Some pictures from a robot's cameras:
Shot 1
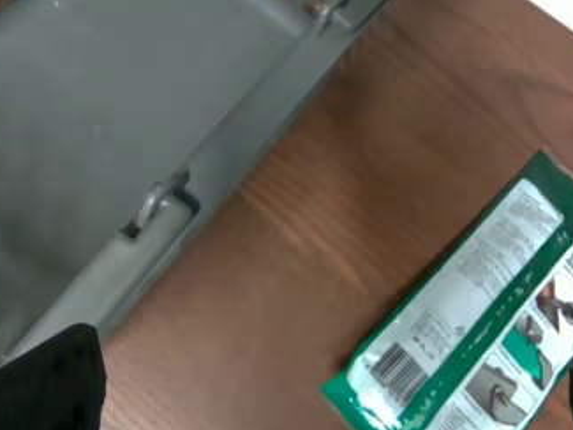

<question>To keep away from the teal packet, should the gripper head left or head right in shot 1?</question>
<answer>left</answer>
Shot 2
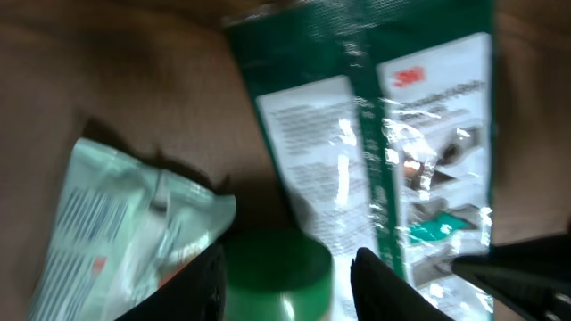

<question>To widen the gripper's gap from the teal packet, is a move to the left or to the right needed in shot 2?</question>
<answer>right</answer>
